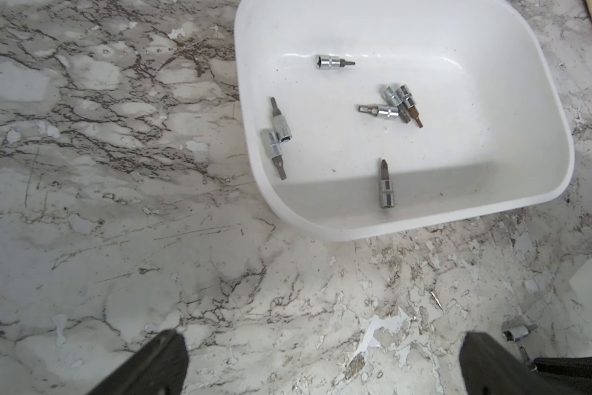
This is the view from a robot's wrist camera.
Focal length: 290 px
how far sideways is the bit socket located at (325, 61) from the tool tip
3 mm right
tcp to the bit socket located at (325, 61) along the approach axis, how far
198 mm
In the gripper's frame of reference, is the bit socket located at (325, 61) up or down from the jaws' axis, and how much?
59 mm up
